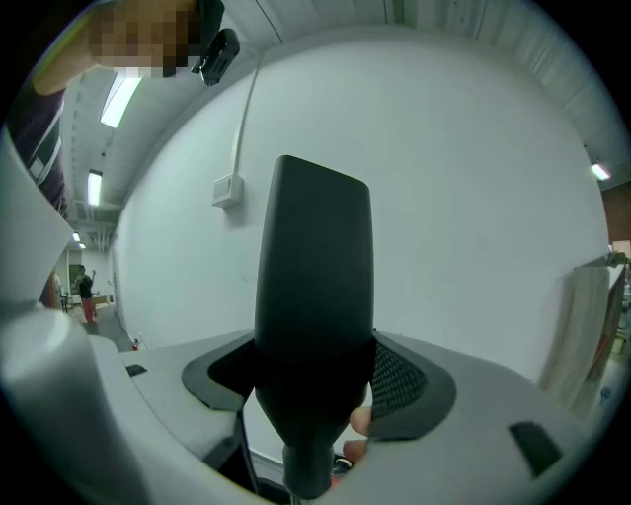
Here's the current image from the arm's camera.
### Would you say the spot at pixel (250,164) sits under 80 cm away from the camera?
Yes.

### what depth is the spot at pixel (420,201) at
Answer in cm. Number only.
27.1

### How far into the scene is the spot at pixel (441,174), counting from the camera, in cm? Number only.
25.4

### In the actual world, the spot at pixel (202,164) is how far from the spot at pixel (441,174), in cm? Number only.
85.1

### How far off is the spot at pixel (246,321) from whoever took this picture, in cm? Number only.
39.4

